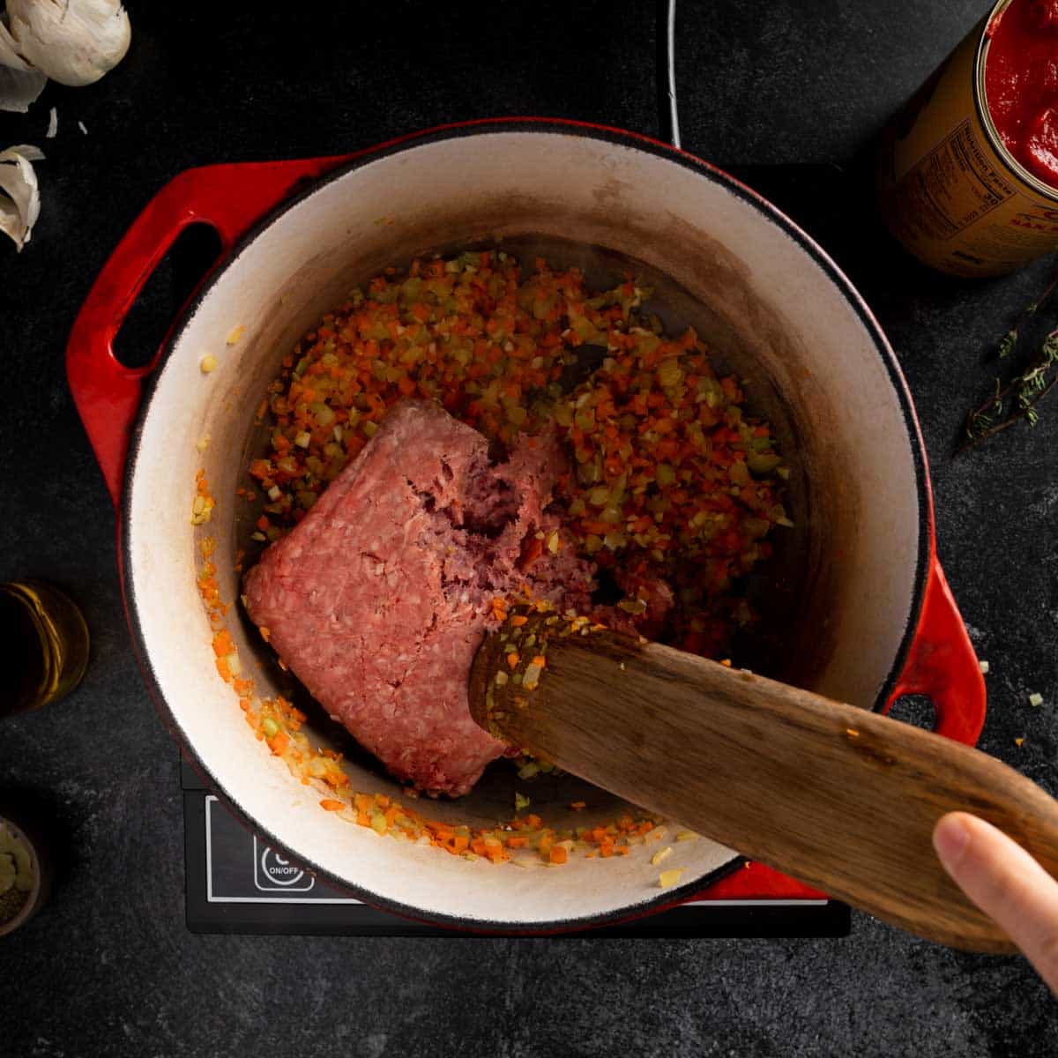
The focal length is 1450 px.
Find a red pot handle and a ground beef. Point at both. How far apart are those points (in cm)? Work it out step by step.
Red pot handle: pixel (137, 265), depth ~ 44.5 cm
Ground beef: pixel (416, 585), depth ~ 49.1 cm
Difference in the image plane ~ 12.9 cm
Depth difference = 49.1 - 44.5 = 4.6 cm
Total distance = sqrt(difference in the image plane**2 + depth difference**2) = sqrt(12.9**2 + 4.6**2) = 13.7 cm
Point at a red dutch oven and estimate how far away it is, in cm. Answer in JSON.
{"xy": [549, 201], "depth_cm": 50.9}
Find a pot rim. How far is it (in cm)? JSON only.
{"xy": [531, 129], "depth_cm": 44.4}
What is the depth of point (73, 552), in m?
0.573
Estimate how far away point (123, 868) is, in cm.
57.4
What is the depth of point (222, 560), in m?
0.514
